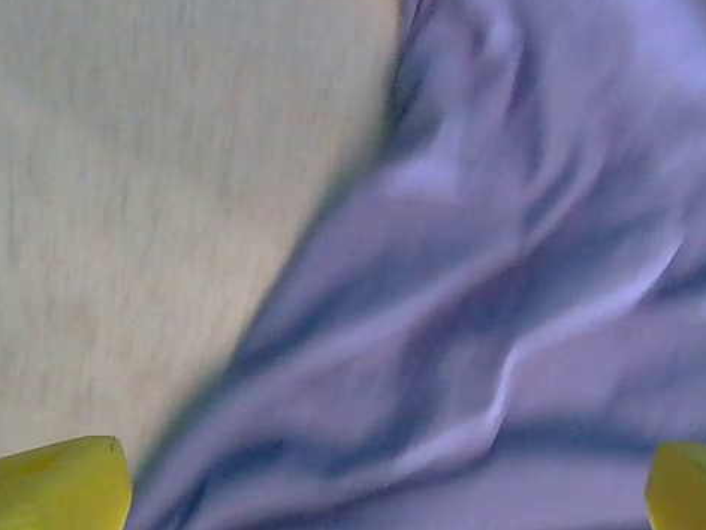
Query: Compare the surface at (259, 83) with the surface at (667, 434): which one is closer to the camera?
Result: The surface at (259, 83)
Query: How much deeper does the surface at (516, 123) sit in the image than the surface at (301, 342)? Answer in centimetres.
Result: 6.2cm
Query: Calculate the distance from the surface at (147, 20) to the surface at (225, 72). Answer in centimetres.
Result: 3.3cm
